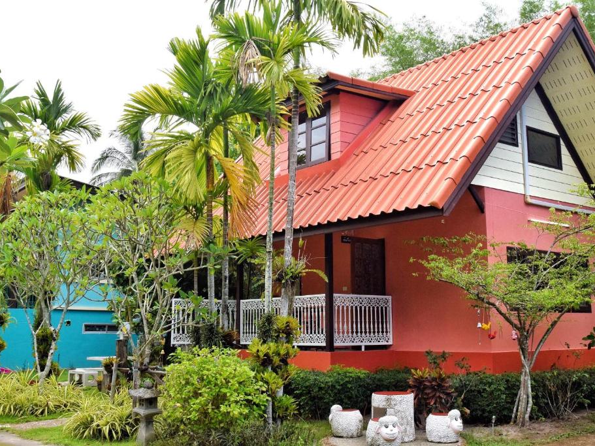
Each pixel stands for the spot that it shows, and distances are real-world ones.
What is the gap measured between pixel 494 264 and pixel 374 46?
4.10 meters

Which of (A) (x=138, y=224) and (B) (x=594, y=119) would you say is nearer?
(A) (x=138, y=224)

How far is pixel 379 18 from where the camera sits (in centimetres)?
986

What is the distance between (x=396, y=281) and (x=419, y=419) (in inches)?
130

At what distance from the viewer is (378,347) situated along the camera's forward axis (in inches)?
464

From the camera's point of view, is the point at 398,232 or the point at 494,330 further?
the point at 398,232

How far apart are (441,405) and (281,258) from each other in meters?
3.40

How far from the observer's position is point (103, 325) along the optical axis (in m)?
21.4

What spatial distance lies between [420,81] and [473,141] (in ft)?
16.1

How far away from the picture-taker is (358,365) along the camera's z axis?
10953mm

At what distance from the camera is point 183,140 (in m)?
10.7

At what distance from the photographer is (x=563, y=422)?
9833mm

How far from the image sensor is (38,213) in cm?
1195

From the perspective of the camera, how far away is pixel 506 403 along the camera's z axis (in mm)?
9482

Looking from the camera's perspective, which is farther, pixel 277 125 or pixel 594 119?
pixel 594 119

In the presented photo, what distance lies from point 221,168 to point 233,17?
3018 millimetres

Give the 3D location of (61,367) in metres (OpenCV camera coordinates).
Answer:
(-7.95, 4.87, 19.77)

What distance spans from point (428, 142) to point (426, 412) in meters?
4.79

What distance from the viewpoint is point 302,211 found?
11664 millimetres

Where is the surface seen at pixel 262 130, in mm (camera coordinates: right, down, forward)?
(-658, -1764, 11149)

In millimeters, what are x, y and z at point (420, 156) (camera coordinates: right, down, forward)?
(2199, -1193, 10499)
